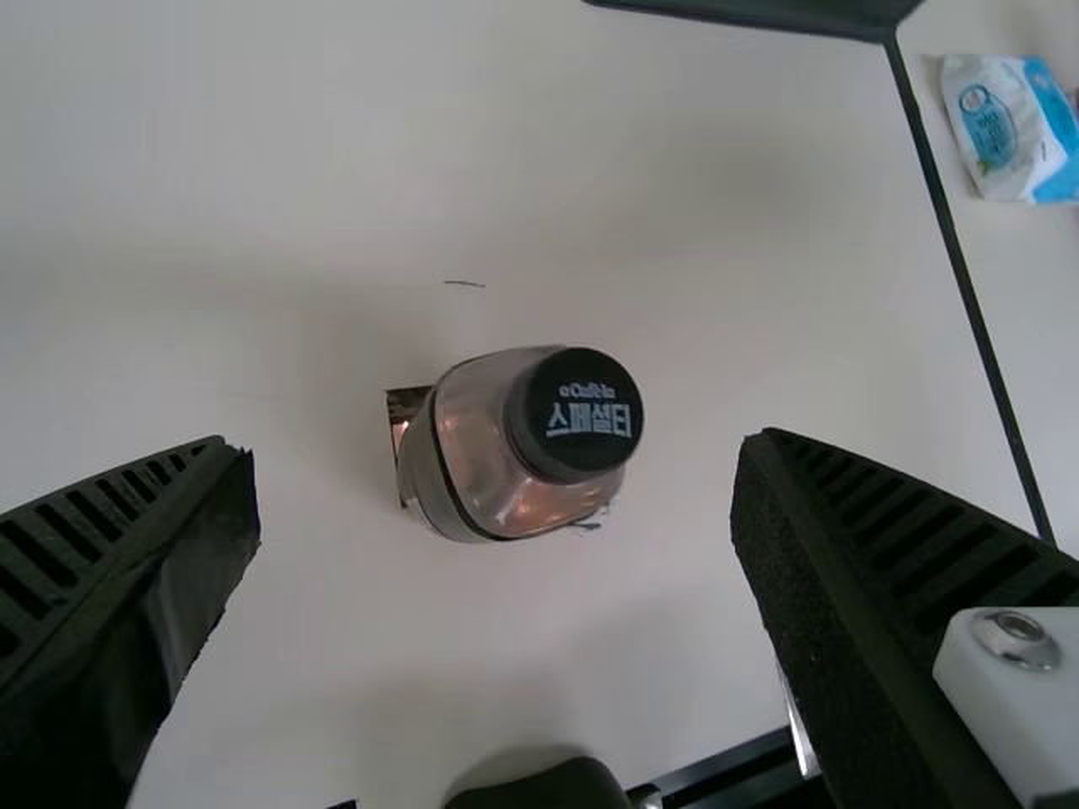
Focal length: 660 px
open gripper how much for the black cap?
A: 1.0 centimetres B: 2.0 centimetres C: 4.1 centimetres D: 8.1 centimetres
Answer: C
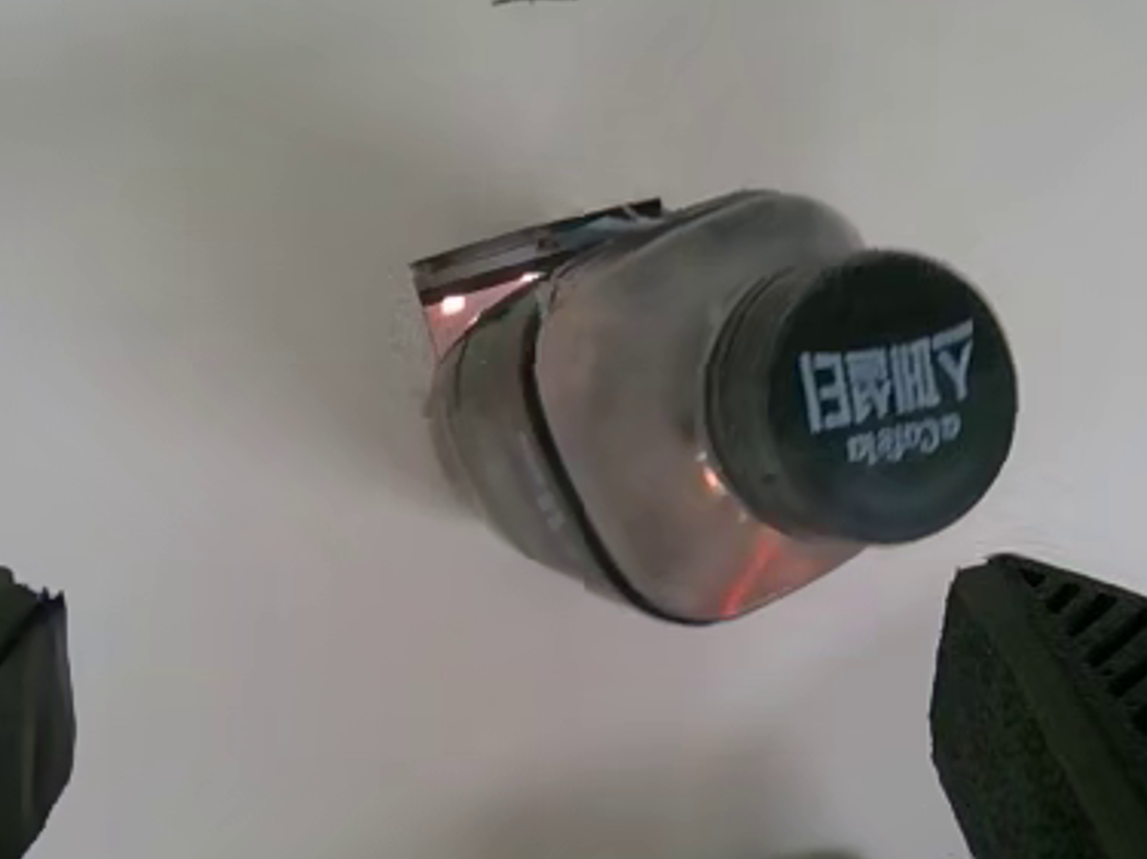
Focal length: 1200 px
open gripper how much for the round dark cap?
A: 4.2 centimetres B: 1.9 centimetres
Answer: A
